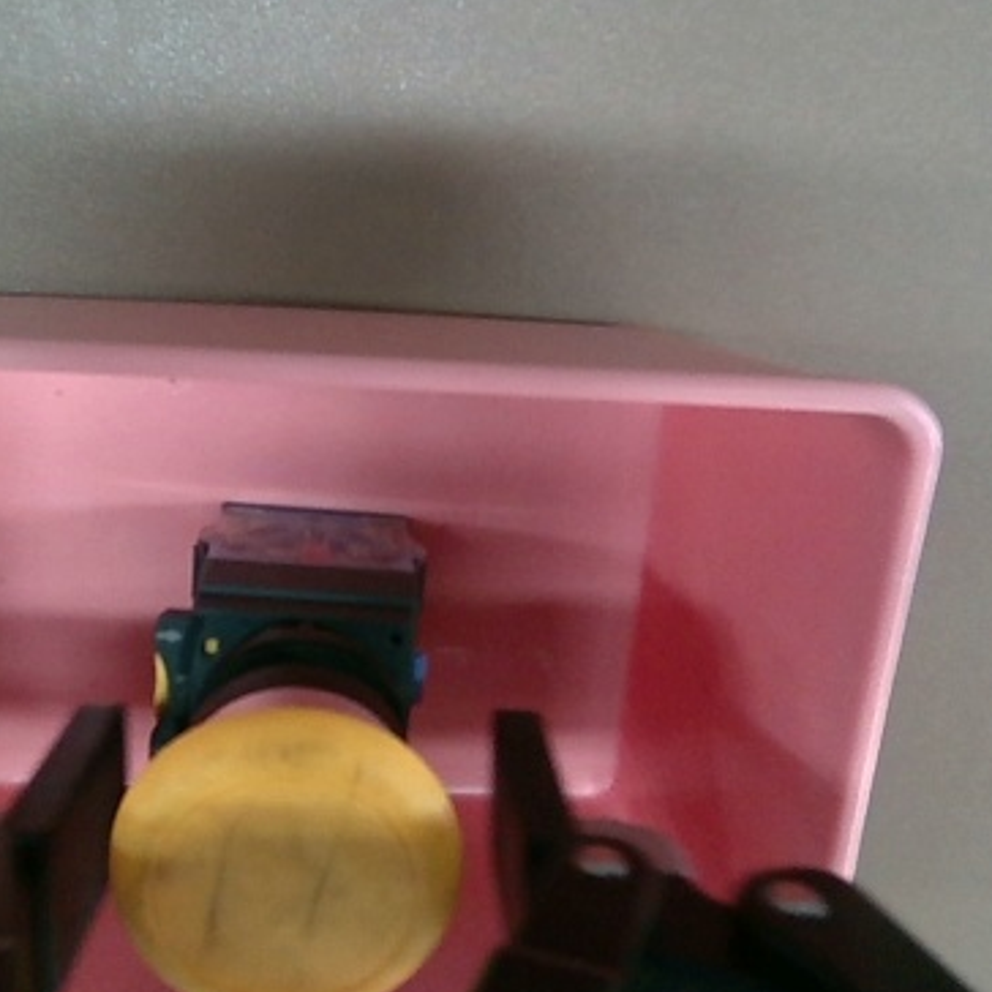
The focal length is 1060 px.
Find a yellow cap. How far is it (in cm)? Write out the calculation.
Pixel: (284, 840)
Edge pixels: (113, 863), (459, 863)
Apparent size = 459 − 113 = 346 px
True size ≈ 3.8 cm
Distance from the camera = focal length × true size ÷ apparent size = 1060 × 3.8 ÷ 346 = 11.6 cm
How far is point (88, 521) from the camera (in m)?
0.188
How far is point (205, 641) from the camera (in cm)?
15.1
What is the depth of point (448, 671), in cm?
20.0
